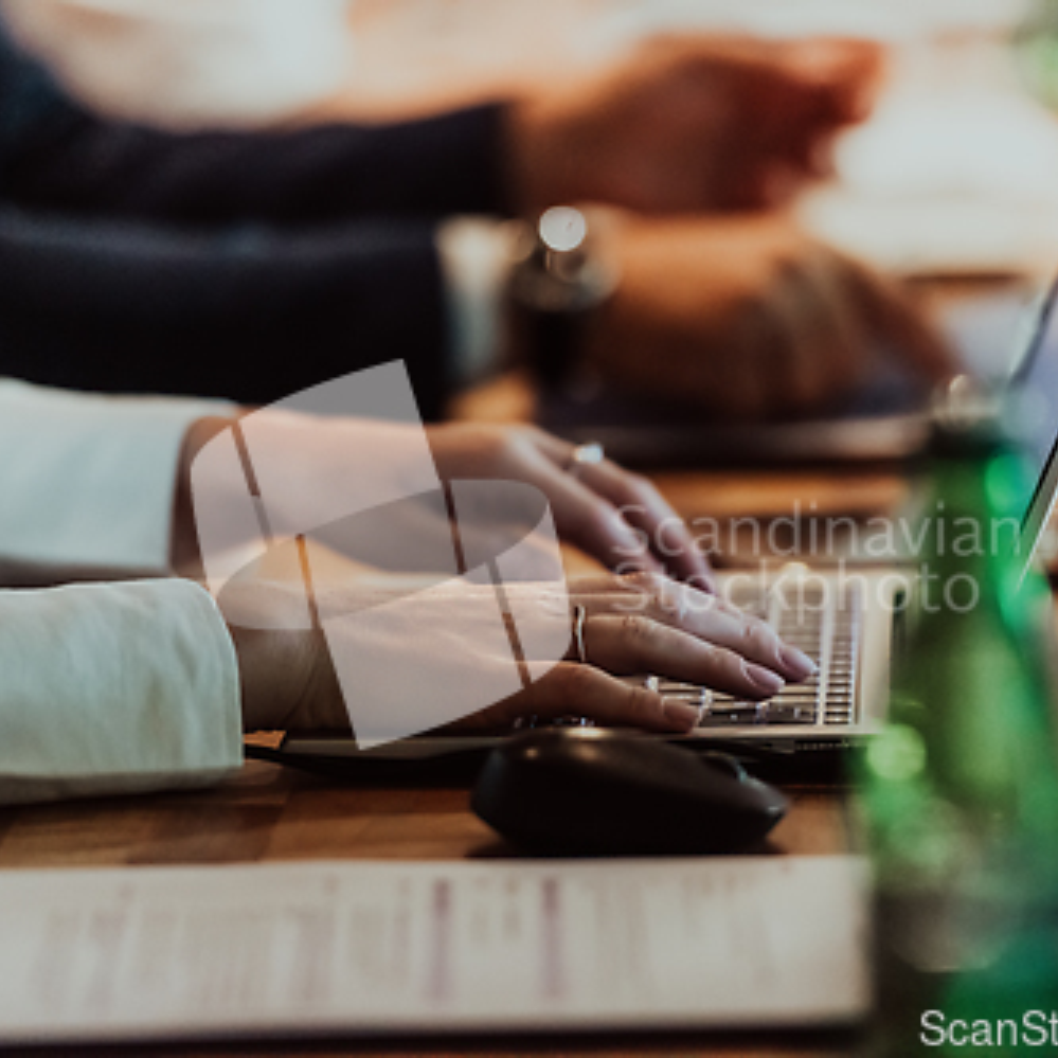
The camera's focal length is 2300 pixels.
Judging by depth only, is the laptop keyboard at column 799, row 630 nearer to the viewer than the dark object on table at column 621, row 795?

No.

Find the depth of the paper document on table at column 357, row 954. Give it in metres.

0.625

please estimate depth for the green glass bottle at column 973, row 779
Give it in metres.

0.613

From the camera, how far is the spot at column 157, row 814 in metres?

0.734

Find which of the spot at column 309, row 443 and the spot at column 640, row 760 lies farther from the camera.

spot at column 309, row 443

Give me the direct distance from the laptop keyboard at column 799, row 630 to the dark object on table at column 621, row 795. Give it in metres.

0.234

